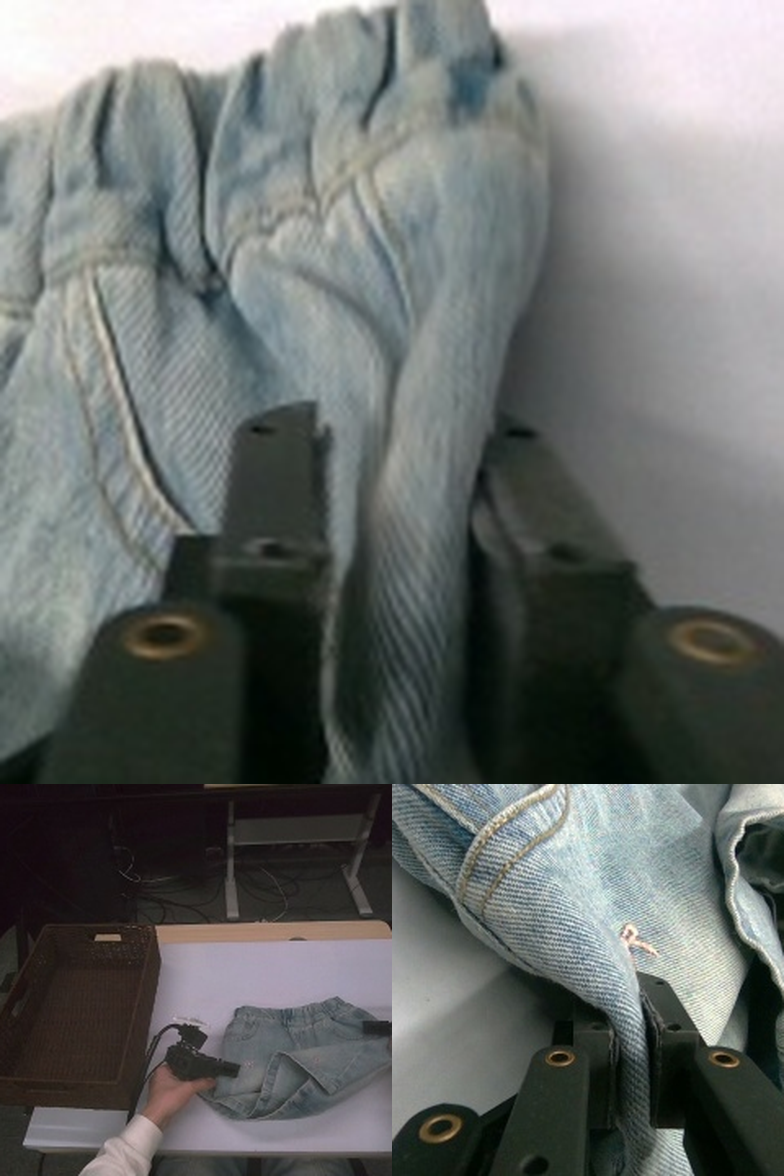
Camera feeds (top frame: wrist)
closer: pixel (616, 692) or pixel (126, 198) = pixel (616, 692)
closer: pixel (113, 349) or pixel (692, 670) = pixel (692, 670)
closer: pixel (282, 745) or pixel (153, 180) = pixel (282, 745)
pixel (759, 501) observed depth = 5 in
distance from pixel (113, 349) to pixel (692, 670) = 5 in
